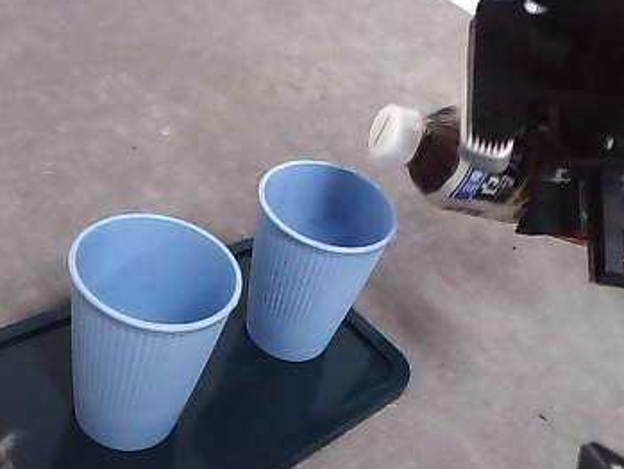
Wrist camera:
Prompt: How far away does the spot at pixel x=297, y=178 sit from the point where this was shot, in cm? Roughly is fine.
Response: 51

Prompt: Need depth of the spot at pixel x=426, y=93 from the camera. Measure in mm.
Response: 889

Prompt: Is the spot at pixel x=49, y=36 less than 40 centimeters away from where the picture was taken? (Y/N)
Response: N

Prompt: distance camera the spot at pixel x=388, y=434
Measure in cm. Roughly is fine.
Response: 50

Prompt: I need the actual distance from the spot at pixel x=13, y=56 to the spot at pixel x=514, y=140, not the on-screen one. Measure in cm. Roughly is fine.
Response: 49

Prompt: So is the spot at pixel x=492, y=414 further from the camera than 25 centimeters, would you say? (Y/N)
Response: Y

